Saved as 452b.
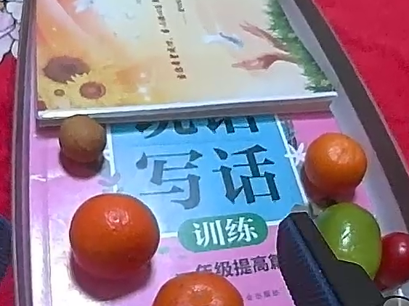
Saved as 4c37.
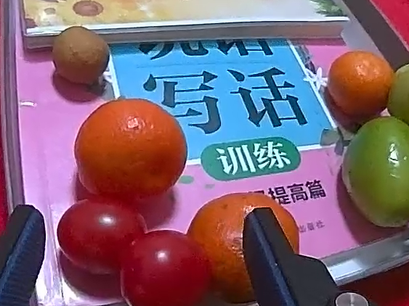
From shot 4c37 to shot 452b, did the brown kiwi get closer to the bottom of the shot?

yes

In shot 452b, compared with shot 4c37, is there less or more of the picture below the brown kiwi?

less

